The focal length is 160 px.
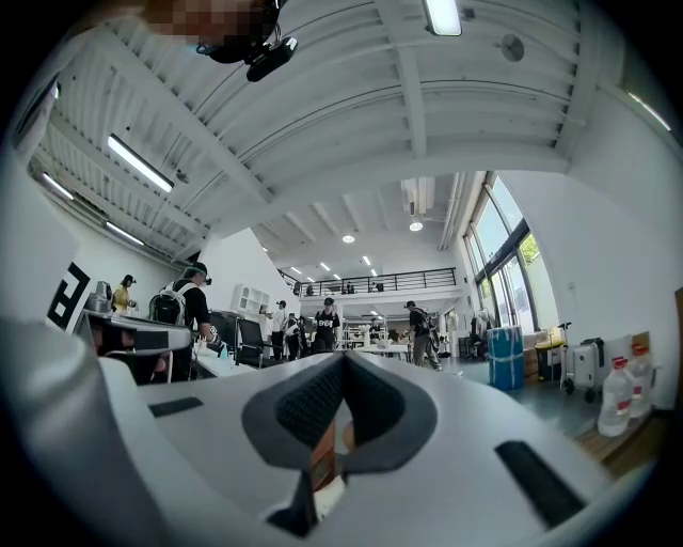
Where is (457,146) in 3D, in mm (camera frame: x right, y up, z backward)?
(1166, 1311, -1203)

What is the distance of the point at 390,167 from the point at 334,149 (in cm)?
63.4

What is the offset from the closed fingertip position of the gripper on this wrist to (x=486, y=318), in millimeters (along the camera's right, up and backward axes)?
(4117, -1262, -3593)

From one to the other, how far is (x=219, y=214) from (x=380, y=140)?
2863 millimetres

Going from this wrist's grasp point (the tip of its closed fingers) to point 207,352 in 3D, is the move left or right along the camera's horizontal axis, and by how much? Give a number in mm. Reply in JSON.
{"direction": "left", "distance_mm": 1694}

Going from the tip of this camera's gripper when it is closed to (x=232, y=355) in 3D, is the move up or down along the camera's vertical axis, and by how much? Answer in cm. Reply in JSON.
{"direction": "down", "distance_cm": 83.6}

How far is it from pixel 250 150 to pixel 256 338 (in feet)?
8.415

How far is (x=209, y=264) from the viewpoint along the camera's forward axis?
274.2 centimetres

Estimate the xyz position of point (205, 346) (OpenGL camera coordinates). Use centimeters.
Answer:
(-182.3, -95.9, -161.8)

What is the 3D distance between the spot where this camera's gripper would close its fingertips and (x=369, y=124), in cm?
189.0

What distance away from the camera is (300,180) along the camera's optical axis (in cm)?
188.9

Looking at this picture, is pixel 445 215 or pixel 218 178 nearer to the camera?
pixel 218 178

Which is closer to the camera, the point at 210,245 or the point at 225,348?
the point at 225,348

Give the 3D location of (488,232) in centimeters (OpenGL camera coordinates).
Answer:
(425.2, 122.1, -375.9)

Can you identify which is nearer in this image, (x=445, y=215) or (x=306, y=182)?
(x=306, y=182)

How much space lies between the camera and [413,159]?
1.366 meters

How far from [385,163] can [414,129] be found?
0.456m

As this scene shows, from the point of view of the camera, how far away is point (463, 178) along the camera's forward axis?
361.3 centimetres

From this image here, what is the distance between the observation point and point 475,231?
4474mm

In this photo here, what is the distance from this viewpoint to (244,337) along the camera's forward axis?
1.980 meters

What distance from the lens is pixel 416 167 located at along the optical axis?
136.9 centimetres

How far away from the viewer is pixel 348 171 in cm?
165.0

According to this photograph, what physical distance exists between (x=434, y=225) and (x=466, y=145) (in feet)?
18.710

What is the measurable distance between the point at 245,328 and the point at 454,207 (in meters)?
6.462

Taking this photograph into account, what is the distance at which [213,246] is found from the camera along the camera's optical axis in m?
2.748

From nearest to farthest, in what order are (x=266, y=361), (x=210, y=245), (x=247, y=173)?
1. (x=247, y=173)
2. (x=266, y=361)
3. (x=210, y=245)

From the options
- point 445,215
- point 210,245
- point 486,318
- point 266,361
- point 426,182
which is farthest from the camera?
point 445,215
